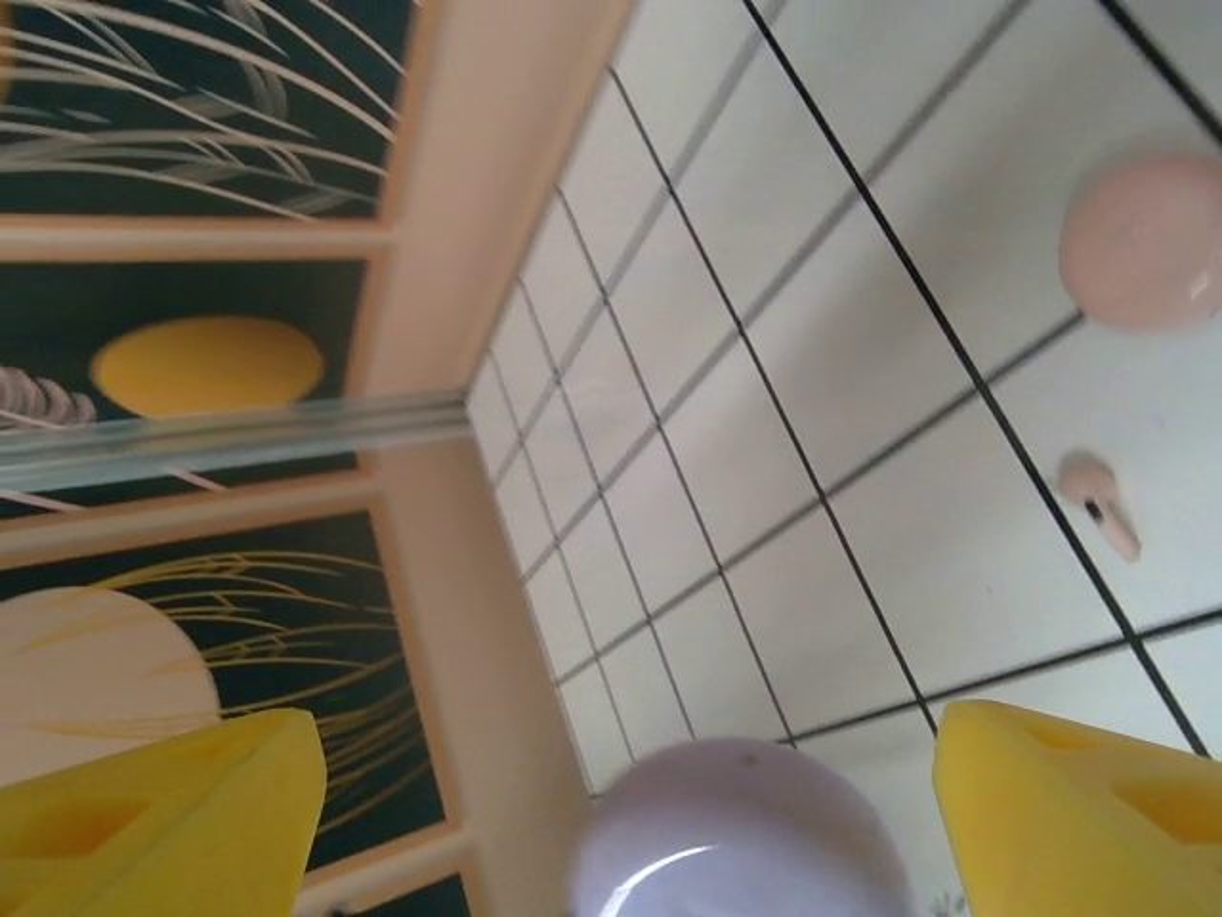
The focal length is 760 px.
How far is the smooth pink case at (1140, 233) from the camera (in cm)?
21.6
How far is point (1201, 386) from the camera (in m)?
0.22
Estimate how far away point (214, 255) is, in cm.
54.3
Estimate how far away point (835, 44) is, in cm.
31.8
